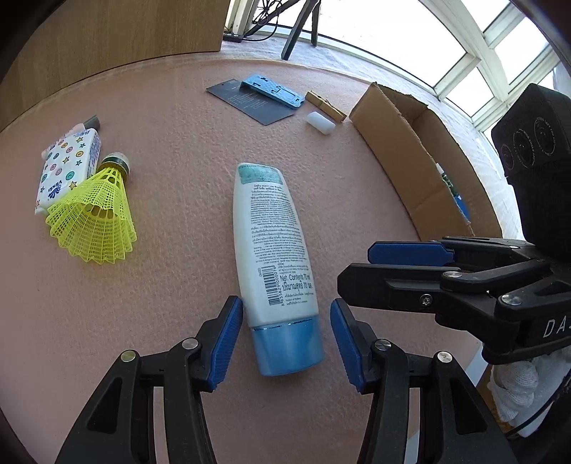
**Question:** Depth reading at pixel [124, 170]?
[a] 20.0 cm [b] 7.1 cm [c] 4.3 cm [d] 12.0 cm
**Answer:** d

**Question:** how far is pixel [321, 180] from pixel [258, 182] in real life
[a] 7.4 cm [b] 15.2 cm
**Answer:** a

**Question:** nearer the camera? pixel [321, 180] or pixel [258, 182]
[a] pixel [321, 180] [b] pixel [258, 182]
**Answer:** b

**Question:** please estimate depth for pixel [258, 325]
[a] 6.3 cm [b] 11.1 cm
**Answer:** b

